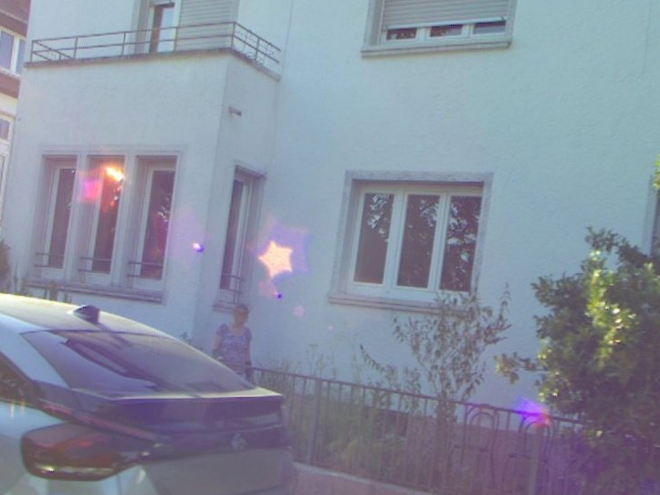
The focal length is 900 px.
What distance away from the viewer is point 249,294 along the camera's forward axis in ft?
39.6

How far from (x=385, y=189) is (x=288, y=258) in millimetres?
1570

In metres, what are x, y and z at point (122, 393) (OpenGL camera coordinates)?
(-0.79, -0.54, -3.42)

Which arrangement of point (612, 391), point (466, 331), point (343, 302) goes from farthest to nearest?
1. point (343, 302)
2. point (466, 331)
3. point (612, 391)

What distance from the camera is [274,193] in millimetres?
12168

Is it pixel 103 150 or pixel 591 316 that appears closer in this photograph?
pixel 591 316

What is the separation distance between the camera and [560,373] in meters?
6.27

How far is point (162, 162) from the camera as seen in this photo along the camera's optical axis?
1209 centimetres

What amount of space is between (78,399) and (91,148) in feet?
32.4

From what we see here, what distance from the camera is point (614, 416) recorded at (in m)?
6.18

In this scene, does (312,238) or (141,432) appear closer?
(141,432)

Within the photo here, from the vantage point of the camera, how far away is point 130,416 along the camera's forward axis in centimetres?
337

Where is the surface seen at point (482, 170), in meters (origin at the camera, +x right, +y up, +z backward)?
(1.77, 0.84, -10.50)

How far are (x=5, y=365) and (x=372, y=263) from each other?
11.0 metres

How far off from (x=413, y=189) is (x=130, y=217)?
3792 millimetres

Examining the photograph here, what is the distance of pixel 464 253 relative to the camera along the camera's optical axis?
52.2 feet

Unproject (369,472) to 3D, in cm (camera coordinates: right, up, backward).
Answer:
(33, -183, -744)

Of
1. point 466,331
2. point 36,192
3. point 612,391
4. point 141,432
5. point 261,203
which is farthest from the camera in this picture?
point 36,192

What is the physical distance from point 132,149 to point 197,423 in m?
9.14

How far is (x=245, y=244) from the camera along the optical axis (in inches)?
481

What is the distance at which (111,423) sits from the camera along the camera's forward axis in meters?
3.32

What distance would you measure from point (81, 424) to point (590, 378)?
4.27m

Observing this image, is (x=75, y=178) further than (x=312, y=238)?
Yes
